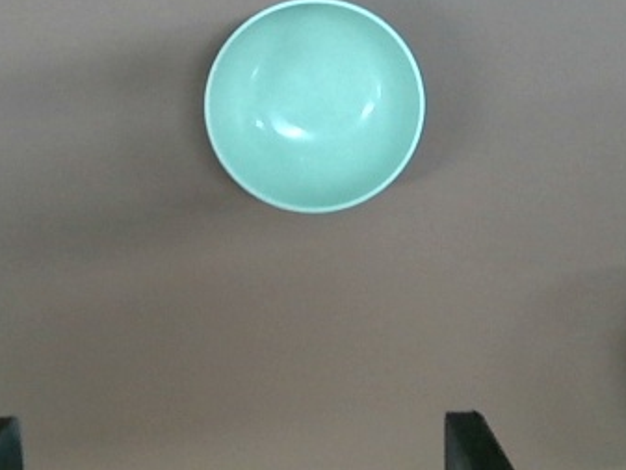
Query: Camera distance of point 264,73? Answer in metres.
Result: approximately 0.468m
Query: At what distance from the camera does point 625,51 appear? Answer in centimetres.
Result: approximately 47.1cm
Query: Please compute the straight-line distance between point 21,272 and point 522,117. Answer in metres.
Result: approximately 0.381m
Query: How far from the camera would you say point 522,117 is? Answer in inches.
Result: approximately 19.3in
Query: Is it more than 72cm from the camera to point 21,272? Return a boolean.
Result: false
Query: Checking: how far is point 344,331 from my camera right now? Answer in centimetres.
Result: approximately 55.5cm
